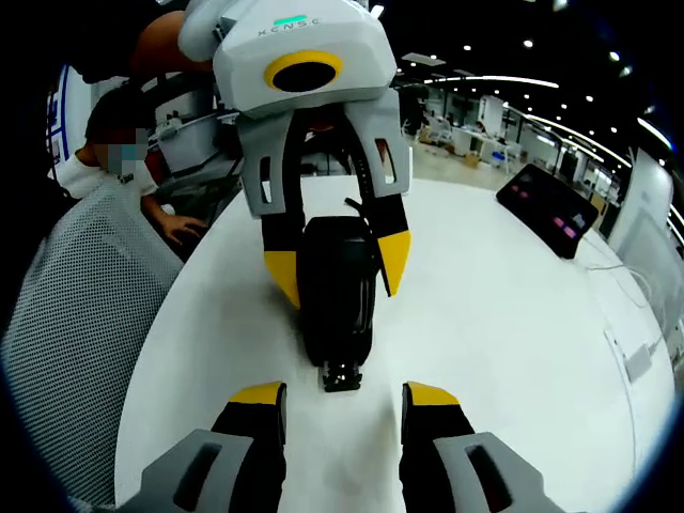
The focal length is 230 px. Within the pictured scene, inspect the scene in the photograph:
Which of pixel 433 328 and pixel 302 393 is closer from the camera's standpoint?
pixel 302 393

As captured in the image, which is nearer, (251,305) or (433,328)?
(433,328)

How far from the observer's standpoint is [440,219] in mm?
313

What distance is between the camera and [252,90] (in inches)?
2.82

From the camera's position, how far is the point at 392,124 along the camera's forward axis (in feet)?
0.337

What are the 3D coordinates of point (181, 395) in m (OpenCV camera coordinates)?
(-0.131, 0.100, 0.126)

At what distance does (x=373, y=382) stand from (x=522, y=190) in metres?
0.503

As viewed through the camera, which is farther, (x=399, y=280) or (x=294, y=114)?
(x=399, y=280)

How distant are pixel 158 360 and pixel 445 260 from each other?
12.44 inches

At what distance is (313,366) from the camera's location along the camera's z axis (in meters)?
0.159

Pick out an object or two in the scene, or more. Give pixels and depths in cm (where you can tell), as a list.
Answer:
- person [140,160]
- case [337,304]: 13.0 cm

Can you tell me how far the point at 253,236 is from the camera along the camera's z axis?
289 mm

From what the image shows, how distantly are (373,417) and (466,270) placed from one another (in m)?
0.182

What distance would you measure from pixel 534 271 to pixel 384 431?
275 mm

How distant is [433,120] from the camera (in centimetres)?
338.0

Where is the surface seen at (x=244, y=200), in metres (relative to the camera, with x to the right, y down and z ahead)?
(-0.192, -0.136, 0.387)

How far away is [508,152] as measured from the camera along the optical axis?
3.139 meters

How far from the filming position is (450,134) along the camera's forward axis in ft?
10.892
